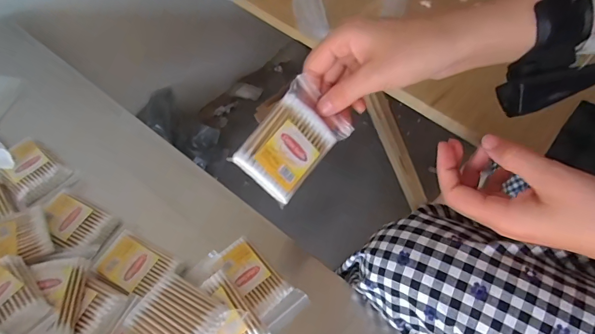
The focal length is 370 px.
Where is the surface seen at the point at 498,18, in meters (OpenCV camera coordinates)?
(0.138, -0.102, 0.258)

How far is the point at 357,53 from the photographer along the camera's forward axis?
283 mm

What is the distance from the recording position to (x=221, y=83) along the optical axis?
3.867 ft

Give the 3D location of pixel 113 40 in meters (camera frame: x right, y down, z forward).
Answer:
(-0.540, -0.370, 1.098)

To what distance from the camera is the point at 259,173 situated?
0.283m

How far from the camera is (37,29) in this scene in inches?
41.07

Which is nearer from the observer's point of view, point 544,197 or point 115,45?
point 544,197

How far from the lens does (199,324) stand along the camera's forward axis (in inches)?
11.73

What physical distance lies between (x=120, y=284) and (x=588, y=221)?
370mm

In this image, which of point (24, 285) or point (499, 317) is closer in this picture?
point (499, 317)

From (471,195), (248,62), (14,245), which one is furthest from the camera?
(248,62)

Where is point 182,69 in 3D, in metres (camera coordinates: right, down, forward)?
(-0.354, -0.300, 1.151)

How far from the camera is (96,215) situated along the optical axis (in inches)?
15.07

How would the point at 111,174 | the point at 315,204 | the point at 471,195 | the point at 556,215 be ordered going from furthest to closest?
1. the point at 315,204
2. the point at 111,174
3. the point at 471,195
4. the point at 556,215

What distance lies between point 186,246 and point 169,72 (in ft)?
2.928

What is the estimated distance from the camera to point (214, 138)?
3.171 feet

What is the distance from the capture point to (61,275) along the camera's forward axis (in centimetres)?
32.3

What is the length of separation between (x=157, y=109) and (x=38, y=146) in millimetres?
490

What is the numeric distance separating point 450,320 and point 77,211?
1.172 ft

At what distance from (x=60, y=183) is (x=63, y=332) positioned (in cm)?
18.0

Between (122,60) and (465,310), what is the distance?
115.9 cm

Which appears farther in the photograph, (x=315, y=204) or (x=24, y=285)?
(x=315, y=204)

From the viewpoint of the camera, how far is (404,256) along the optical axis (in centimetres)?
29.5
